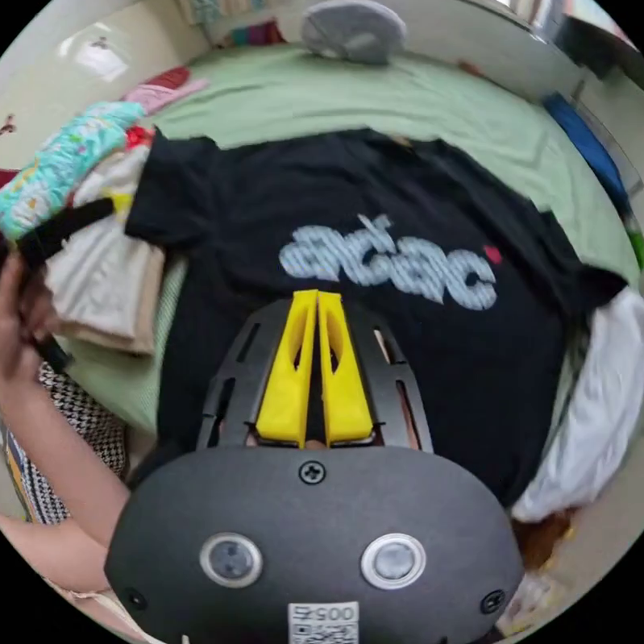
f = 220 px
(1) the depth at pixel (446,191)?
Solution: 28 centimeters
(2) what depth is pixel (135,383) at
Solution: 27 centimeters
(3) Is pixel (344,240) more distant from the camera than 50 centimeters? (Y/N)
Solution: N
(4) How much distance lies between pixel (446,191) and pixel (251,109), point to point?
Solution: 50 centimeters
